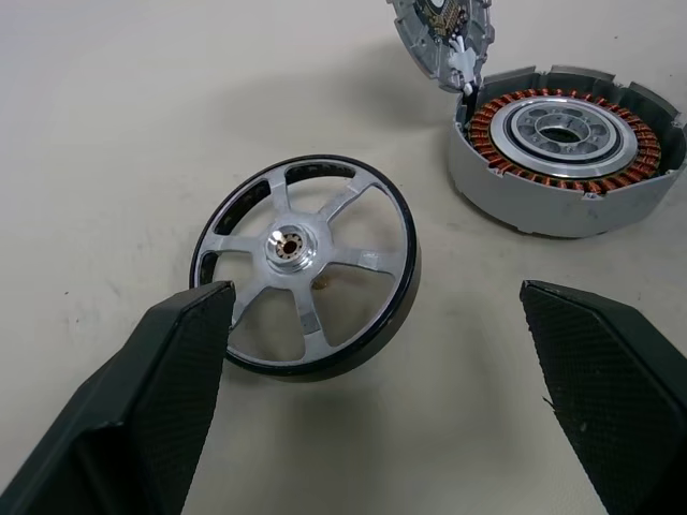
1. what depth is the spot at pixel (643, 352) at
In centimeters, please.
6.5 centimeters
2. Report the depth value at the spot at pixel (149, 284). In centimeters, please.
16.8 centimeters
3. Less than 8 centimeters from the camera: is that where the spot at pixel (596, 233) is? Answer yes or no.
No
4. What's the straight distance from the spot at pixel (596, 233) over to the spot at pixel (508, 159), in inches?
1.7 inches
